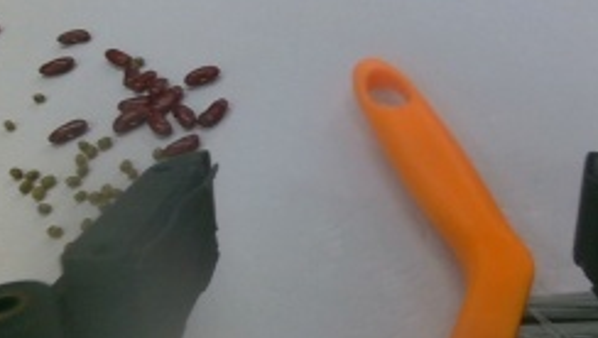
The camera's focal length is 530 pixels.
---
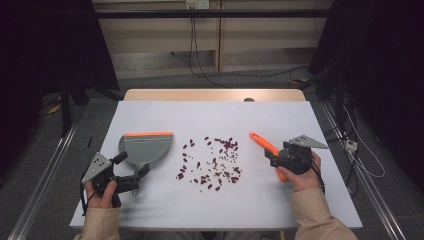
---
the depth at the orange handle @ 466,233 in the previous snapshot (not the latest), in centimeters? 16.3
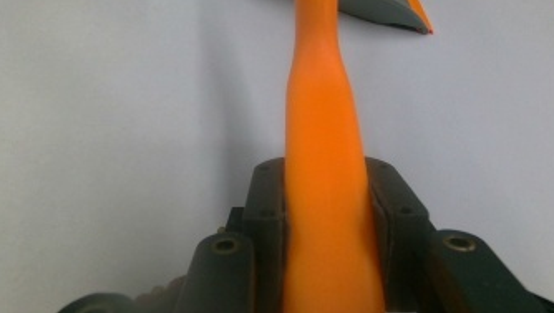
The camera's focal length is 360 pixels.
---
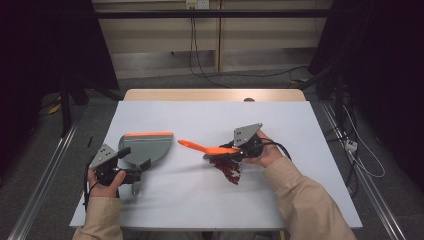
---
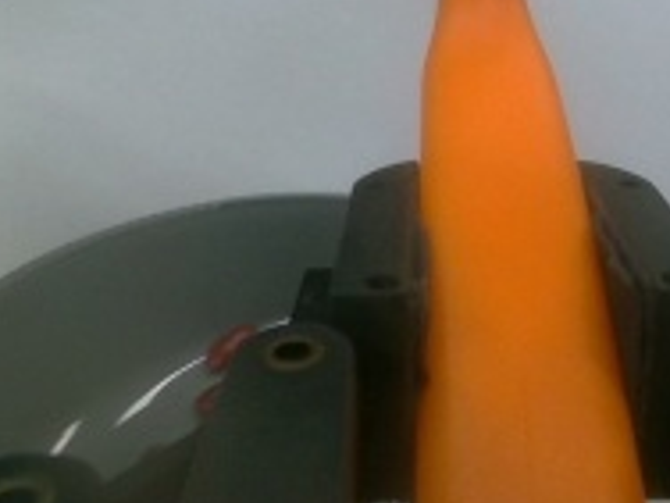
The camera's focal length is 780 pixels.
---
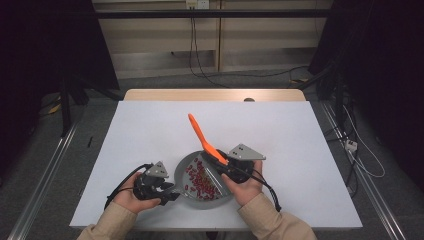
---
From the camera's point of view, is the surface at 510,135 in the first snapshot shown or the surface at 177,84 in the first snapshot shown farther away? surface at 177,84 in the first snapshot shown
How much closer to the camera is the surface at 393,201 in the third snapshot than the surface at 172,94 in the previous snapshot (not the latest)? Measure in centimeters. 23.2
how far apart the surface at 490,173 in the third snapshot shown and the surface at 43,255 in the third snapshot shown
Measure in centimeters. 21.5
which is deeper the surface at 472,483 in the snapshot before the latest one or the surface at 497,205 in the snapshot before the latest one surface at 497,205 in the snapshot before the latest one
